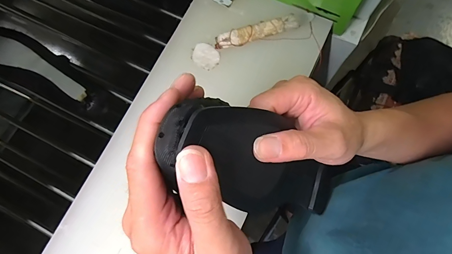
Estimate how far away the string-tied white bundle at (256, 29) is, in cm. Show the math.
Edges: (215, 43), (298, 20)
True size: about 14.1 cm
Size in pixels = sqrt((298 - 215)^2 + (43 - 20)^2) = 86 px
Focal length: about 290 px
Distance = focal length * true size / size in pixels = 290 * 14.1 / 86 = 47.5 cm
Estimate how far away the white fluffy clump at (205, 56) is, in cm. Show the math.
Edges: (193, 49), (218, 62)
True size: about 4.7 cm
Size in pixels = sqrt((218 - 193)^2 + (62 - 49)^2) = 28 px
Distance = focal length * true size / size in pixels = 290 * 4.7 / 28 = 48.7 cm
